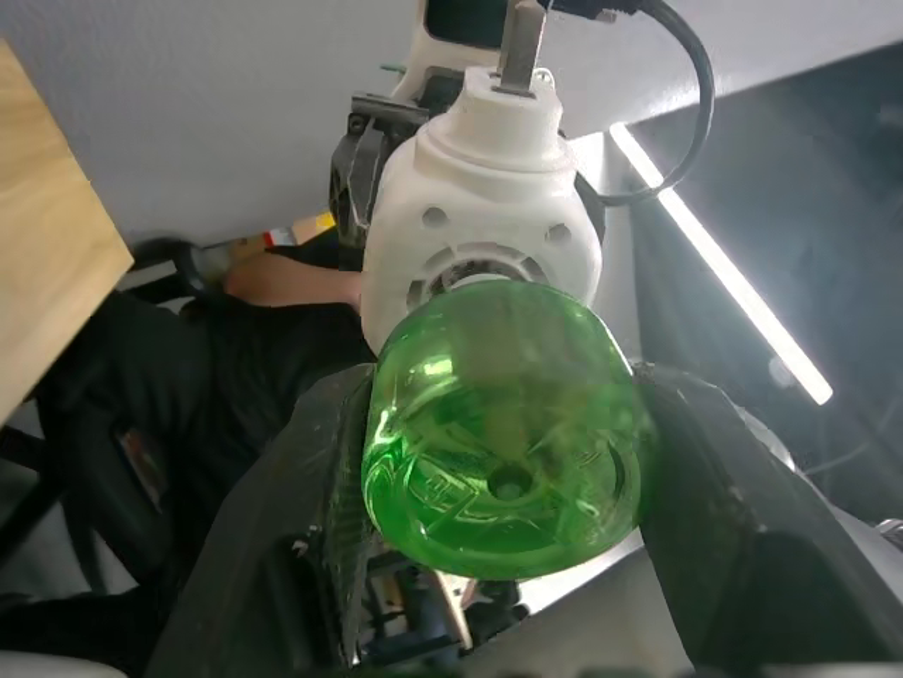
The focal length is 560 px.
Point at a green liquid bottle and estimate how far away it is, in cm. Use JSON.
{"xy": [510, 434], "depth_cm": 7.6}
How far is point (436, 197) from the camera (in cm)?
11.1
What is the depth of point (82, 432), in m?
0.797
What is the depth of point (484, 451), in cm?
7.7
